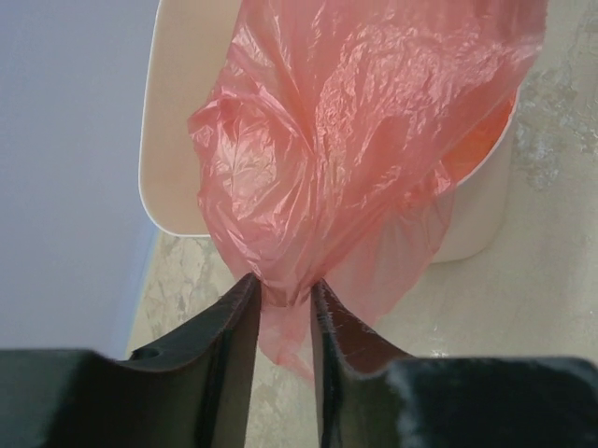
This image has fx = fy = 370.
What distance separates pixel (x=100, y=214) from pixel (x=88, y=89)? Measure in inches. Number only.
7.1
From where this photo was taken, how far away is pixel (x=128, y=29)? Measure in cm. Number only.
54.5
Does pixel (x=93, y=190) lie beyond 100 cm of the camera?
no
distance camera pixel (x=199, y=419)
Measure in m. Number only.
0.063
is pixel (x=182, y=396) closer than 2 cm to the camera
no
